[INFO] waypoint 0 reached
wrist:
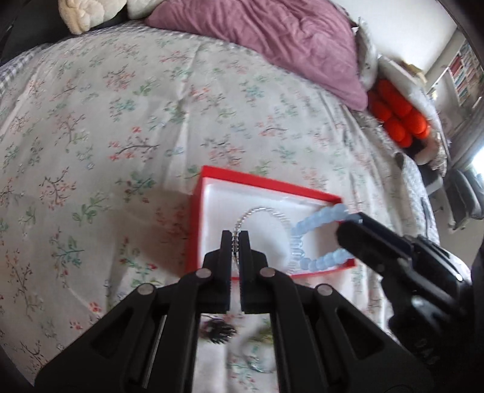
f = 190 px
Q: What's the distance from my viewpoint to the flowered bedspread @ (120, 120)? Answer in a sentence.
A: The flowered bedspread @ (120, 120) has a depth from the camera of 194 mm.
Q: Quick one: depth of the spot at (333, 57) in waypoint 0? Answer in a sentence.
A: Looking through the camera, the spot at (333, 57) in waypoint 0 is about 453 mm away.
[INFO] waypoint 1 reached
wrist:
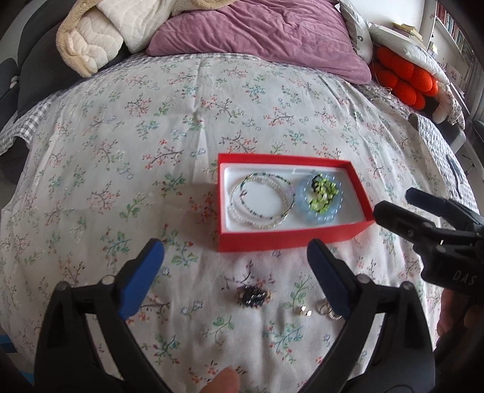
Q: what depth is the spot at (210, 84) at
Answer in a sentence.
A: Looking through the camera, the spot at (210, 84) is about 320 mm away.
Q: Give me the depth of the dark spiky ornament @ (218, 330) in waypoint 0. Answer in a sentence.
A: The range from the camera to the dark spiky ornament @ (218, 330) in waypoint 0 is 131 mm.
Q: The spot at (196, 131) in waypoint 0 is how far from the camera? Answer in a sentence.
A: Relative to the camera, the spot at (196, 131) in waypoint 0 sits at a depth of 231 mm.
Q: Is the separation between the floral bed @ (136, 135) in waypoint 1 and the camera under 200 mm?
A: nope
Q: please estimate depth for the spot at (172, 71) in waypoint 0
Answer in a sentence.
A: Looking through the camera, the spot at (172, 71) in waypoint 0 is about 242 mm away.
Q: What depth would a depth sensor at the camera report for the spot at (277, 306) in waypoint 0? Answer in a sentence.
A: The picture puts the spot at (277, 306) in waypoint 0 at a depth of 57 mm.
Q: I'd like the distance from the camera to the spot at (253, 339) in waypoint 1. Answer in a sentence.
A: The range from the camera to the spot at (253, 339) in waypoint 1 is 142 mm.
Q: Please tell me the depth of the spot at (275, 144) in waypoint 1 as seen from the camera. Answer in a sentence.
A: In camera coordinates, the spot at (275, 144) in waypoint 1 has a depth of 280 mm.
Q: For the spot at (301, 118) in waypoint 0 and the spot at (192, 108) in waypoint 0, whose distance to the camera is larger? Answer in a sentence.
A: Between the spot at (301, 118) in waypoint 0 and the spot at (192, 108) in waypoint 0, the one lying at greater depth is the spot at (301, 118) in waypoint 0.
